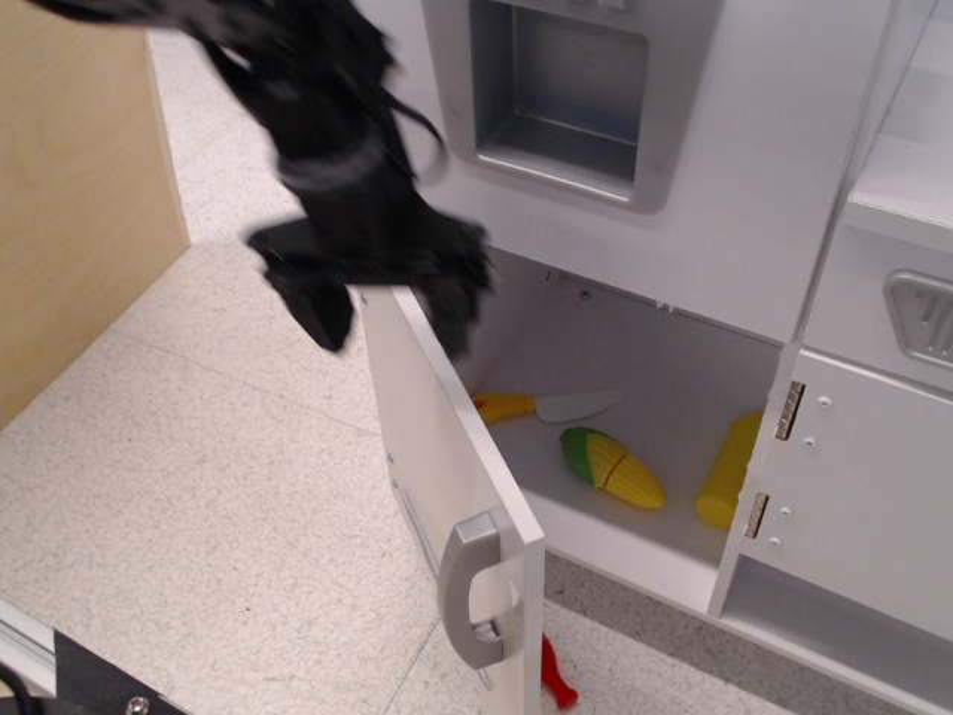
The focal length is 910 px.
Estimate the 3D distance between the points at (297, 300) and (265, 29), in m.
0.147
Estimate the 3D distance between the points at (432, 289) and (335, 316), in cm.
6.6
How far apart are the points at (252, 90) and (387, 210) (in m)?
0.074
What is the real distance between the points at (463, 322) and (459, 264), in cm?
2.8
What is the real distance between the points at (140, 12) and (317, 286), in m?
0.164
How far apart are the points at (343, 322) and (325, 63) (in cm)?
14.3
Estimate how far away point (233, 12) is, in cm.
23.5
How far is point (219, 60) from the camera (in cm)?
29.1
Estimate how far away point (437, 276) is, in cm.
36.1
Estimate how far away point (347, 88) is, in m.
0.294
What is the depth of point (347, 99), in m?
0.308
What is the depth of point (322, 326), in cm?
39.6
